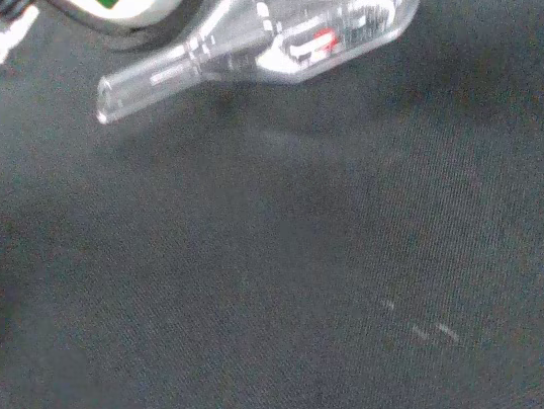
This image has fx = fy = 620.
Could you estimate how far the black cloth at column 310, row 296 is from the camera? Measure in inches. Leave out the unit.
6.3

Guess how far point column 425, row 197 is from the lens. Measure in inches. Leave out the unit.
6.5

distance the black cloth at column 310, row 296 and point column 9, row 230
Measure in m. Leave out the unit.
0.104

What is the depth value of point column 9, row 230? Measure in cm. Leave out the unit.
20.2

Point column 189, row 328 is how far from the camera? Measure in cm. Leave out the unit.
16.7

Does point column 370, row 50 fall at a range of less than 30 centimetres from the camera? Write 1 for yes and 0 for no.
1

